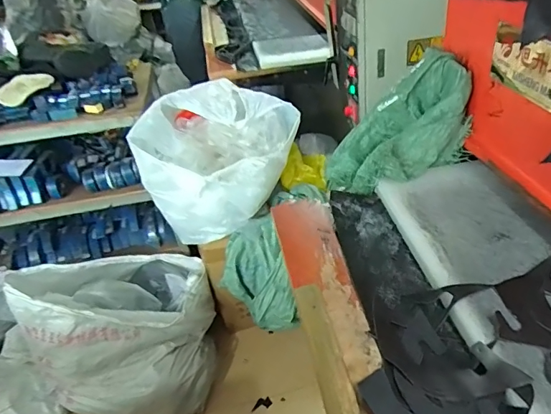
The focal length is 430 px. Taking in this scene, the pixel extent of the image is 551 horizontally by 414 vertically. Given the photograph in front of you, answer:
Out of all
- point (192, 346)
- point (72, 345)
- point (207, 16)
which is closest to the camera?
point (72, 345)

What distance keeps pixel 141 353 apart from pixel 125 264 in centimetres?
37.1

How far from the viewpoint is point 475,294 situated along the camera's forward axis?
651 mm

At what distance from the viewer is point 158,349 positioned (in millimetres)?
1580

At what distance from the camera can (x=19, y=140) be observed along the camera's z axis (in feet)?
5.111

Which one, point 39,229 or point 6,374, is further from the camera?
point 39,229

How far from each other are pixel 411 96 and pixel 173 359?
1211 mm

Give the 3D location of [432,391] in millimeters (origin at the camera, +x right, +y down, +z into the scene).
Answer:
(218, 256, 548)

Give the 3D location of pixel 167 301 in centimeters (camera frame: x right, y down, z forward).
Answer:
(-41.2, 38.3, 177.4)

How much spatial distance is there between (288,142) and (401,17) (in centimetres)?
56.1

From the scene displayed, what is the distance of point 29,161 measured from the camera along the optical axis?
1.674 meters

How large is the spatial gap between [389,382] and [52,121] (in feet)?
4.725

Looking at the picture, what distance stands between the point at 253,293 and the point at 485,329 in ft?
3.880

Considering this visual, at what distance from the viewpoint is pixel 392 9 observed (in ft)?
4.454

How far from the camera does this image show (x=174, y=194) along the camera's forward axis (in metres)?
1.507

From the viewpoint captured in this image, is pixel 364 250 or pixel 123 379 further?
pixel 123 379

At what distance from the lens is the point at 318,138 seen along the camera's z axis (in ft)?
6.974

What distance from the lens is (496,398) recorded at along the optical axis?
0.523 metres

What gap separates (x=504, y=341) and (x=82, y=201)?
5.006 feet

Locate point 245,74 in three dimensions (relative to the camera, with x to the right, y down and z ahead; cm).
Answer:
(-10.4, -52.7, 189.4)

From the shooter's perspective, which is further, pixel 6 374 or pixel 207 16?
pixel 207 16

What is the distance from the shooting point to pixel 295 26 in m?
2.287

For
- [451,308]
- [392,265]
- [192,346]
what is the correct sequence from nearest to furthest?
1. [451,308]
2. [392,265]
3. [192,346]
